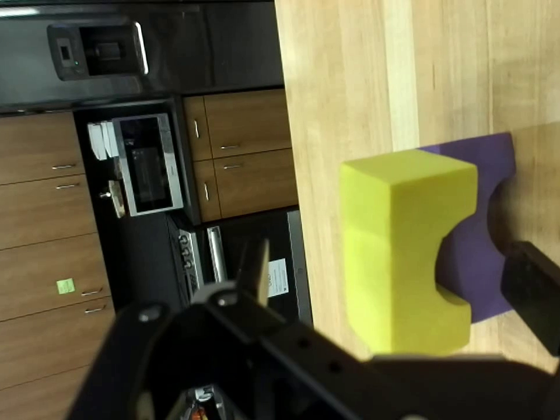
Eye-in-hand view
The spot at pixel (466, 28) or the yellow block @ (409, 250): which one is nearer the camera?
The yellow block @ (409, 250).
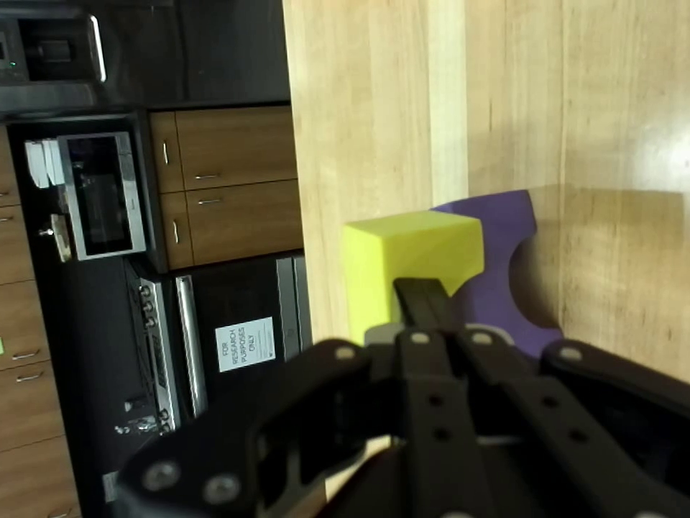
The spot at pixel (275, 134) or the purple block @ (494, 280): which one is nearer the camera?
The purple block @ (494, 280).
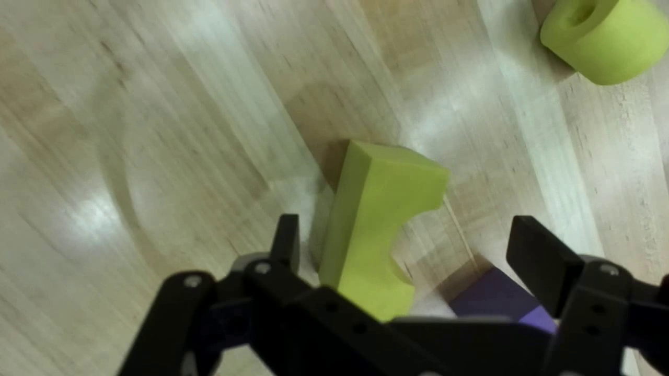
The spot at pixel (216, 104) or the purple block @ (494, 294): which one is nearer the camera?
The spot at pixel (216, 104).
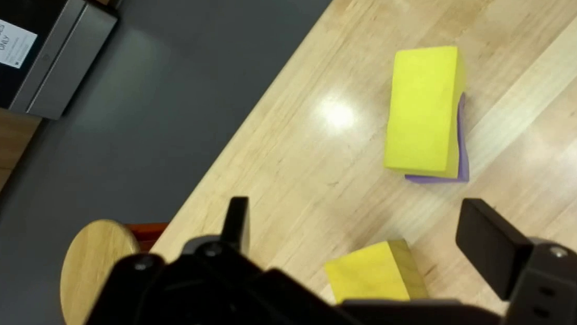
The spot at pixel (158, 90) or the yellow cube @ (367, 275): which one is nearer the camera?
The yellow cube @ (367, 275).
